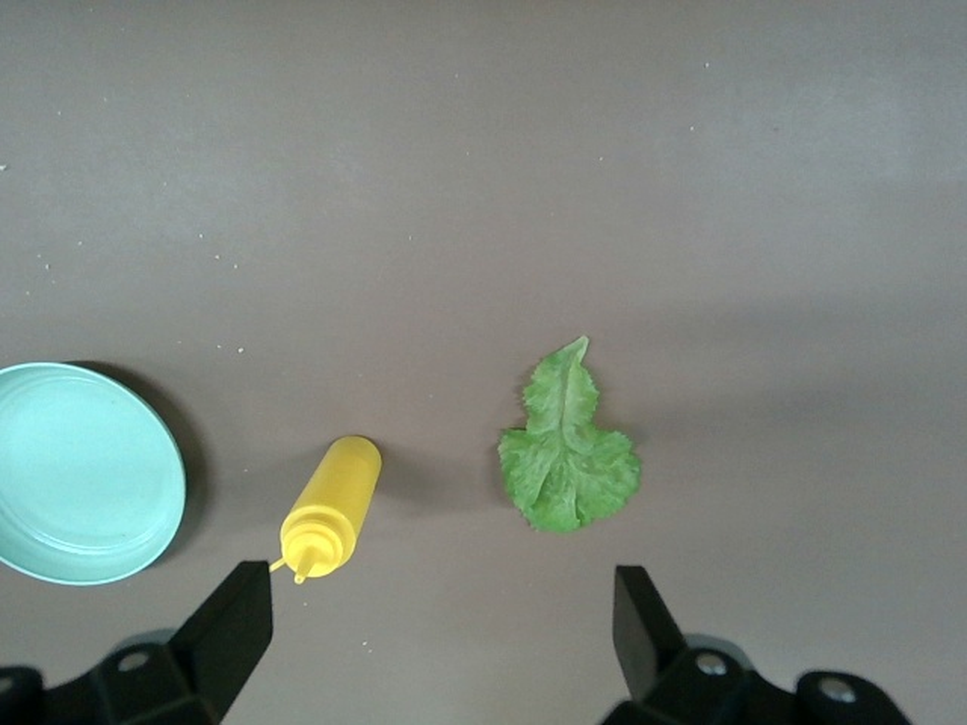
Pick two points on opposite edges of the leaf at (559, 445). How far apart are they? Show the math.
True span ≈ 13.7 cm
Edges: (531, 379), (592, 520)
Apparent span = sqrt((592 - 531)^2 + (520 - 379)^2) = 154 px
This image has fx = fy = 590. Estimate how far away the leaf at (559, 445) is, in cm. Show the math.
Distance from the camera = focal length * true span / apparent span = 590 * 13.7 / 154 = 52.5 cm
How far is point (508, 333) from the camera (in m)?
0.479
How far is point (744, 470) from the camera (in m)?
0.506
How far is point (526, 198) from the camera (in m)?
0.454
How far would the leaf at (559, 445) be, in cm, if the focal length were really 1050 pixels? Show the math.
Distance from the camera = focal length * true span / apparent span = 1050 * 13.7 / 154 = 93.4 cm
